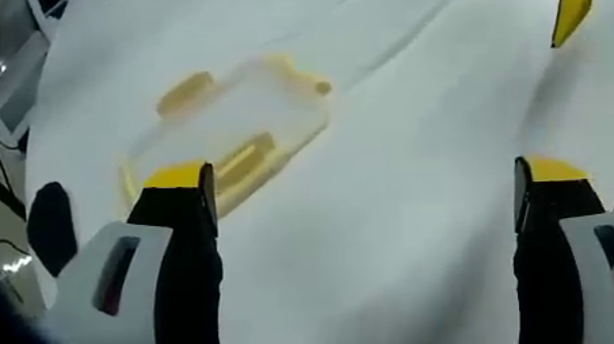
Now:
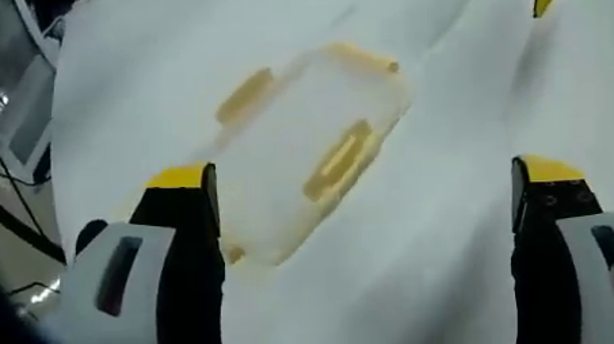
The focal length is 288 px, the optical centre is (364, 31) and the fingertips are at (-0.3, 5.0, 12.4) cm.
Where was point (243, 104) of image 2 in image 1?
[183, 100]
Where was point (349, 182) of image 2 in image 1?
[249, 188]
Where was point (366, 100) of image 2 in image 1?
[289, 115]
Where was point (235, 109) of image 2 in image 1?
[175, 103]
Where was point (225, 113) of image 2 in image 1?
[165, 106]
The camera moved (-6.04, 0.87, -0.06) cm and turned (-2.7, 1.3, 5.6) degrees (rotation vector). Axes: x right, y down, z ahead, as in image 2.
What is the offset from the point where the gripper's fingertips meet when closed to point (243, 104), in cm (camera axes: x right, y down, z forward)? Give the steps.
Match in image 1: (183, 100)
Lens distortion: too large to triangulate
Estimated depth ≈ 20.9 cm
Right of the camera ≈ -9.7 cm
Down from the camera ≈ 5.8 cm
Offset = (right, down, depth) - fingertips = (-9.7, 5.8, 20.9) - (-0.3, 5.0, 12.4) = (-9.4, 0.8, 8.5) cm
Between the fingers? no
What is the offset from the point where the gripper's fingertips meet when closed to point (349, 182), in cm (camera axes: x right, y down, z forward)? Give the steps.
Match in image 1: (249, 188)
Lens distortion: too large to triangulate
Estimated depth ≈ 16.5 cm
Right of the camera ≈ -1.0 cm
Down from the camera ≈ 9.6 cm
Offset = (right, down, depth) - fingertips = (-1.0, 9.6, 16.5) - (-0.3, 5.0, 12.4) = (-0.7, 4.6, 4.1) cm
Between the fingers? no
